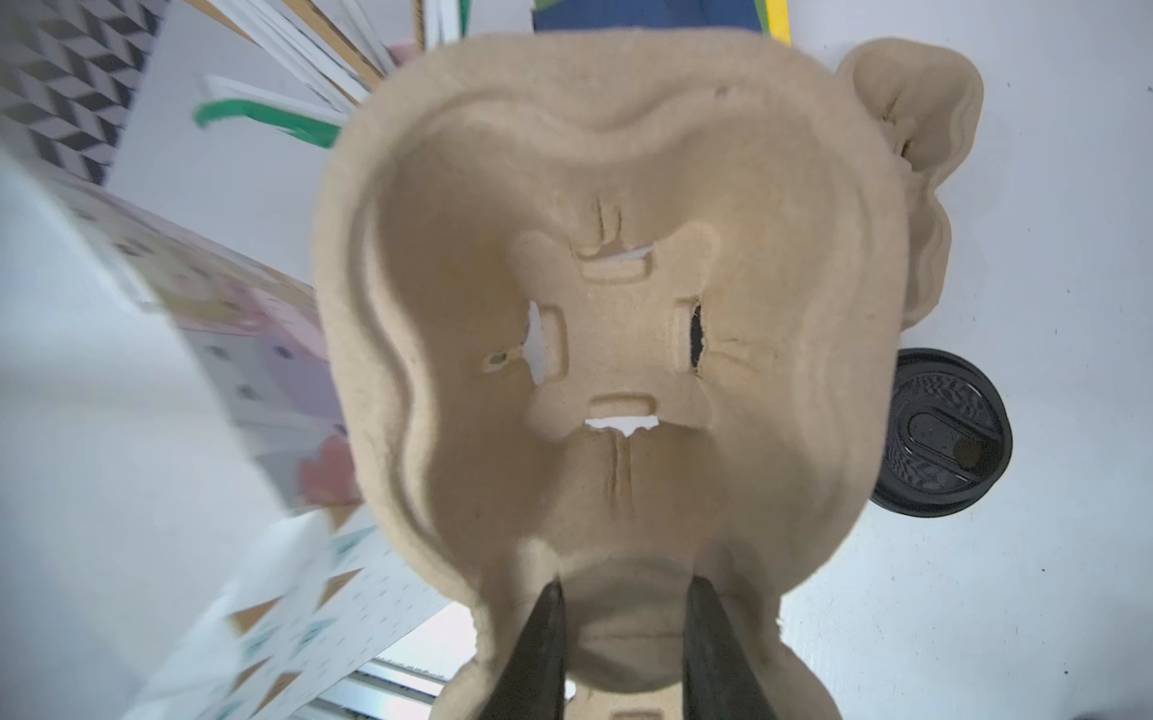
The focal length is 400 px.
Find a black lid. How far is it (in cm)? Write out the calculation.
Position in the image: (950, 436)
Edges: (933, 516), (963, 359)
Span in pixels = √((963 − 933)² + (516 − 359)²) = 160 px
Physical span ≈ 8.5 cm
Depth = focal length × physical span ÷ span in pixels = 400 × 8.5 ÷ 160 = 21.2 cm
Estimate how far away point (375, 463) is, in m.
0.07
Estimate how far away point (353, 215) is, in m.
0.06
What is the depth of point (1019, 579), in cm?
30.0
